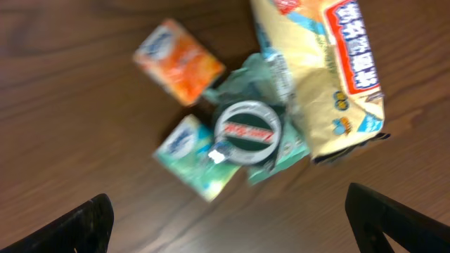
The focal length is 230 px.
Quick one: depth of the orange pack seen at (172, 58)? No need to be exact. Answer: ~22 cm.
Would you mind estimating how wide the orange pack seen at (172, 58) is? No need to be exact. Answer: ~7 cm.
